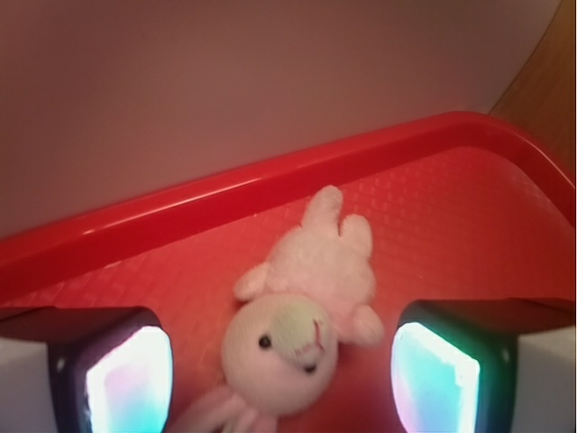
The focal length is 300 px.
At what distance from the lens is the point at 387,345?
12.4 centimetres

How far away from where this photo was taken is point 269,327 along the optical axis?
91 mm

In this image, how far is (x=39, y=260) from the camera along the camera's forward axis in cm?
11.8

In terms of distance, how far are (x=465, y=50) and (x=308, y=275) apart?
0.501 feet

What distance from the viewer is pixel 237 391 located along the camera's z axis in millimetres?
94

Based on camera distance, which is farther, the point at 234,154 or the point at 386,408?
the point at 234,154

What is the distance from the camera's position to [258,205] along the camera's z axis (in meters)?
0.154

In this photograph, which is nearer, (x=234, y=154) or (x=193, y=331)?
(x=193, y=331)

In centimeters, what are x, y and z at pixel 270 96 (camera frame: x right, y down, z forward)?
(-0.2, -5.4, 12.7)

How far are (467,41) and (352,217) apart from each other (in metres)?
0.119

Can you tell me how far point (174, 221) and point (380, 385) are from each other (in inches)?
4.45

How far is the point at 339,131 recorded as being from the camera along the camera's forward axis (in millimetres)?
163

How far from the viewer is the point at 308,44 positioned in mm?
116

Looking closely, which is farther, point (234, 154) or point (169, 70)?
point (234, 154)

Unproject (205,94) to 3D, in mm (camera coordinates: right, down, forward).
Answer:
(-27, -49, 114)

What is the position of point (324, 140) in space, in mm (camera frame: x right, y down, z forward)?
(28, -44, 164)

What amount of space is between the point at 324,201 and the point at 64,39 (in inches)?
4.11

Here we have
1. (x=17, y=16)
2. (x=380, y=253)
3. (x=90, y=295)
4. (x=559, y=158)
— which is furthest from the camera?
(x=559, y=158)

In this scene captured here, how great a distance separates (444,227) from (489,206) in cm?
4.1

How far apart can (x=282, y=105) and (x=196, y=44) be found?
0.155 feet

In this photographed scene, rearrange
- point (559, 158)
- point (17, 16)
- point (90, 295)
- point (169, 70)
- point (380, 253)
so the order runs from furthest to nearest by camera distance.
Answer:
point (559, 158) → point (380, 253) → point (90, 295) → point (169, 70) → point (17, 16)

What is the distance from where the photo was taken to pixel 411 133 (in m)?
0.180

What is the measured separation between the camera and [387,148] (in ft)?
0.570
